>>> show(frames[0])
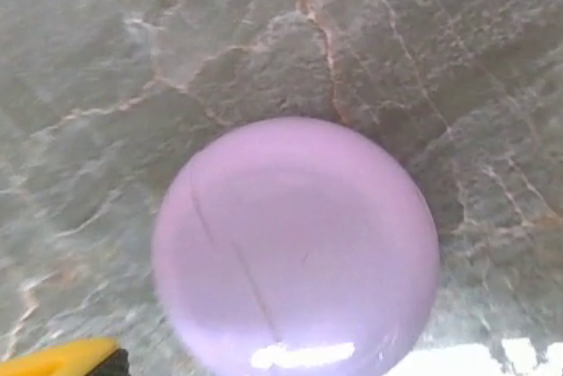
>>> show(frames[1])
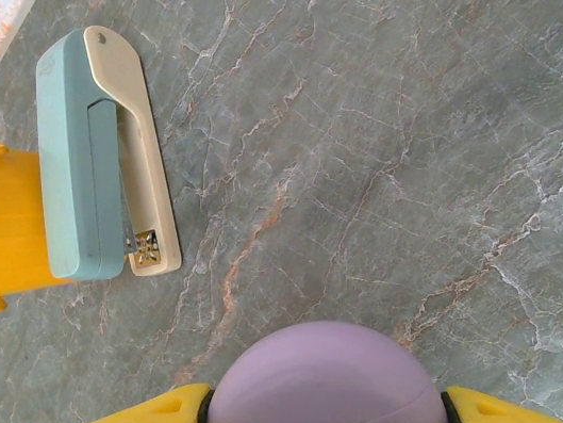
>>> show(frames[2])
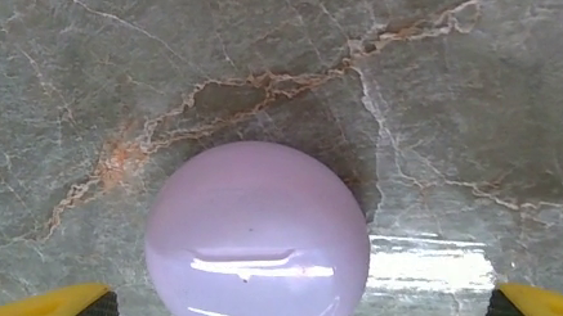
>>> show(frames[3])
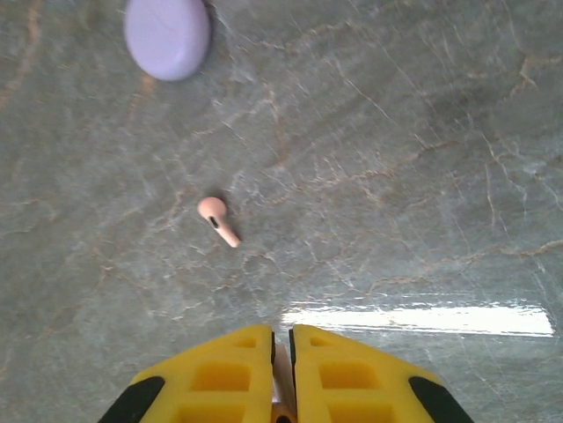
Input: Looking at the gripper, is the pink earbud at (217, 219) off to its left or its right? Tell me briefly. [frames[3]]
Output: Confirmed: left.
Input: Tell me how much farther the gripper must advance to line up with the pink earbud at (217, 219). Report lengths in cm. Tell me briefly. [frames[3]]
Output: Around 10.2 centimeters forward.
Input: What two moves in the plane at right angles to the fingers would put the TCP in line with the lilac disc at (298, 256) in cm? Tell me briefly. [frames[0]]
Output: I'd say 0.7 centimeters to the left and 1.0 centimeters up.
